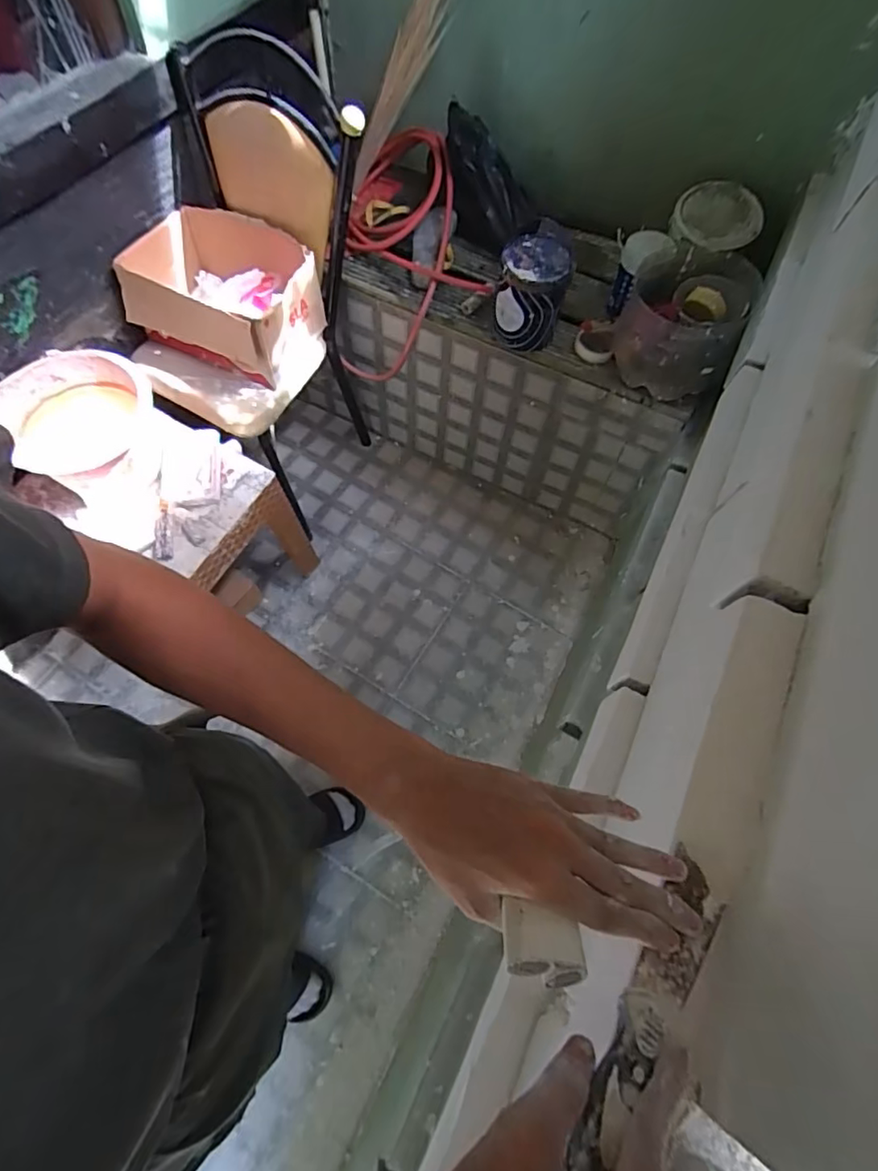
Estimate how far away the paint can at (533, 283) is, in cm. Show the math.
Edges: (542, 230), (522, 353)
Actual size ≈ 27.5 cm
Size in pixels = √((542 − 522)² + (353 − 230)²) = 125 px
Focal length ≈ 550 px
Distance = focal length × actual size ÷ size in pixels = 550 × 27.5 ÷ 125 = 121.0 cm
